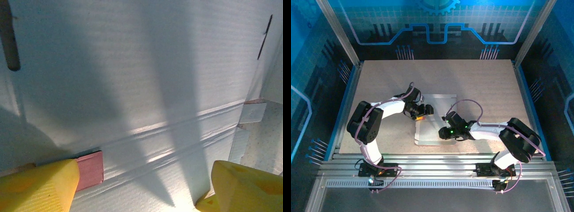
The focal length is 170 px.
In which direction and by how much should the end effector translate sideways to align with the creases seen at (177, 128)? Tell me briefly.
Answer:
It's 0.026 metres right.
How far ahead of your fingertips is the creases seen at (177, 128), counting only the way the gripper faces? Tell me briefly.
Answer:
Roughly 0.046 metres ahead of the tips.
